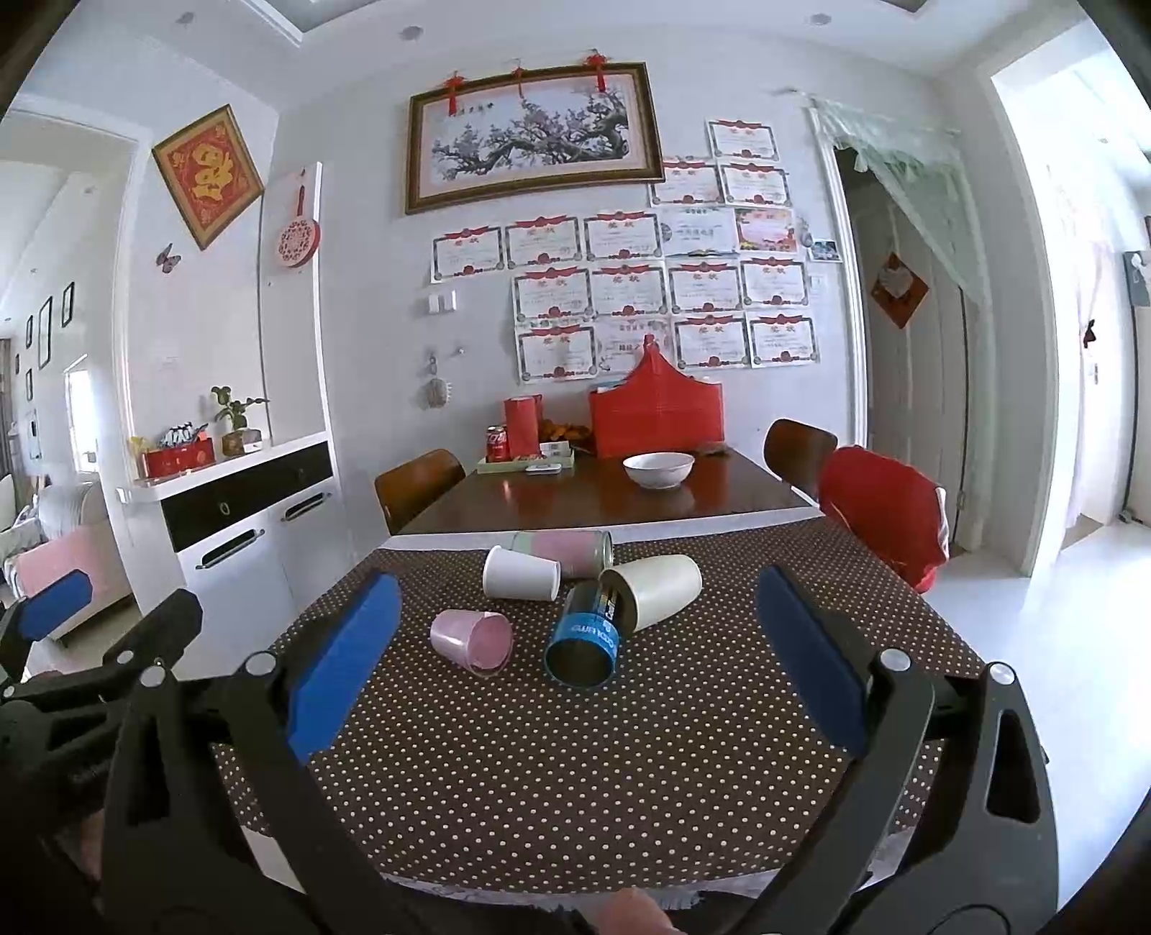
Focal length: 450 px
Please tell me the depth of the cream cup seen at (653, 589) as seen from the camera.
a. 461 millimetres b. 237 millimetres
a
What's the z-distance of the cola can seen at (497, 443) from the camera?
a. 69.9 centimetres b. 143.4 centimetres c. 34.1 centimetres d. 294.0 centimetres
b
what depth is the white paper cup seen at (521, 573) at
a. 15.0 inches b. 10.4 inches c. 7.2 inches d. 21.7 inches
d
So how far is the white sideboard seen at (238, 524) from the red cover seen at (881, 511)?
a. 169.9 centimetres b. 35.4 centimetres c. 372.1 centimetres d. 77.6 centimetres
a
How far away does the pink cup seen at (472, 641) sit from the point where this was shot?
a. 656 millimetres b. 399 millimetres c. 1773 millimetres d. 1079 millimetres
b
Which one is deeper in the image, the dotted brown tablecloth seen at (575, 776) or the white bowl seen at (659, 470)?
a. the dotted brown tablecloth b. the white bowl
b
